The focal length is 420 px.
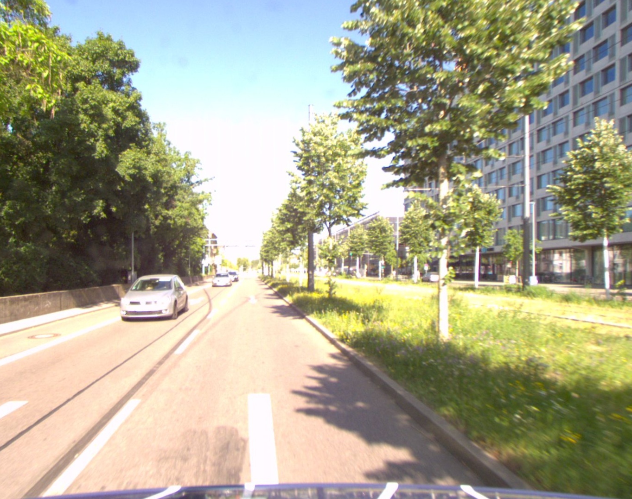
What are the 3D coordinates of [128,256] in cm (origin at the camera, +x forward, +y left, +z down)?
(2703, 1286, 47)

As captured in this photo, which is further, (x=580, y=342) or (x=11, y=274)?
(x=11, y=274)

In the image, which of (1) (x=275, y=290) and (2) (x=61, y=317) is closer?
(2) (x=61, y=317)

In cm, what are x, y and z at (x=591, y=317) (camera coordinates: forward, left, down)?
(1403, -802, 207)

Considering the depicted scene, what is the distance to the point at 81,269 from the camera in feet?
62.9

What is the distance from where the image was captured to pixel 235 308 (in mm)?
17659

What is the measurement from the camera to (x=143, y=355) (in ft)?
26.3

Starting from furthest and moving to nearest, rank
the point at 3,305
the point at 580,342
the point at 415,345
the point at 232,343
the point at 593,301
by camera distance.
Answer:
the point at 593,301 → the point at 3,305 → the point at 232,343 → the point at 580,342 → the point at 415,345

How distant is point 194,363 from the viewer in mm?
7377

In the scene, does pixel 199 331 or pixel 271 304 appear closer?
pixel 199 331

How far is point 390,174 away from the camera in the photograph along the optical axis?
841 centimetres

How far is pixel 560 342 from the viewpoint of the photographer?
837cm

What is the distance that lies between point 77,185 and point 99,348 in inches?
464

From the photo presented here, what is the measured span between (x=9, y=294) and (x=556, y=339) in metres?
16.7

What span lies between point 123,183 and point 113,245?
757cm

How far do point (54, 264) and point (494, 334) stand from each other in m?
18.0

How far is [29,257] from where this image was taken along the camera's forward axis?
15070 millimetres

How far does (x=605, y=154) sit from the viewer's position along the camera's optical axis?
18954mm

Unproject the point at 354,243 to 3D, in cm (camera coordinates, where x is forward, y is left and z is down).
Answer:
(5801, -456, -61)

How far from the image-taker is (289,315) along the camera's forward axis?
1461cm

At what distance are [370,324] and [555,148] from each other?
53.1m

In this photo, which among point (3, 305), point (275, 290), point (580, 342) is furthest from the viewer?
point (275, 290)

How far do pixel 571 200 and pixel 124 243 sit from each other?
25.6 meters
